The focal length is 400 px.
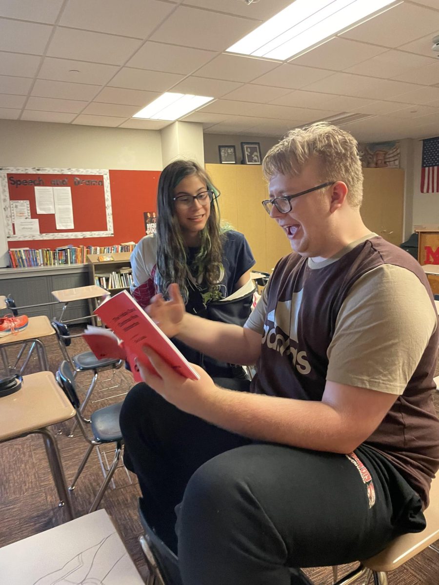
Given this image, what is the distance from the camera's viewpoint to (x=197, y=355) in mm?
1567

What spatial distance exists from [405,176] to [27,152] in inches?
269

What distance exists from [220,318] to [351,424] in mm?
958

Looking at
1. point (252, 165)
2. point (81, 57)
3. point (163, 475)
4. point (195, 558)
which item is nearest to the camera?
point (195, 558)

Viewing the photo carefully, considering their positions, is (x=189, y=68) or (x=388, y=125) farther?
(x=388, y=125)

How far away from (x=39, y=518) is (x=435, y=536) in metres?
1.71

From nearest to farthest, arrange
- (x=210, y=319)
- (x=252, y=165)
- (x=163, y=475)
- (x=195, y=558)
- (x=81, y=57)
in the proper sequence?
(x=195, y=558) < (x=163, y=475) < (x=210, y=319) < (x=81, y=57) < (x=252, y=165)

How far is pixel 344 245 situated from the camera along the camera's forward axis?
965 mm

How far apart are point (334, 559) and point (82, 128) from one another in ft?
19.2

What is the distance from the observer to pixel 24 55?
315 cm

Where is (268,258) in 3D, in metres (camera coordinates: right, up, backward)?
(0.82, 0.58, -6.71)

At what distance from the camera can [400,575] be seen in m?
1.45

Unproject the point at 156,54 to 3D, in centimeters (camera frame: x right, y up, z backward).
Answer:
(-52, 195, -324)

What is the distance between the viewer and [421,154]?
779cm

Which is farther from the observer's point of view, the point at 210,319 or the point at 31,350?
the point at 31,350

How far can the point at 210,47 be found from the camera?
3.16m

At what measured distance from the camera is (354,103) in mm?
5074

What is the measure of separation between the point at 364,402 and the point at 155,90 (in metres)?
4.18

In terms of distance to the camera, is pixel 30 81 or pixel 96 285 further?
pixel 96 285

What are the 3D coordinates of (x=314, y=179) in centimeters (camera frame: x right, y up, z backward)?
(23, 27, -96)

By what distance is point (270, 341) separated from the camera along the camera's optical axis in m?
1.11

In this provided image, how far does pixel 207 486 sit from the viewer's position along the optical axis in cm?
72

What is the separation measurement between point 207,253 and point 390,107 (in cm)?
485
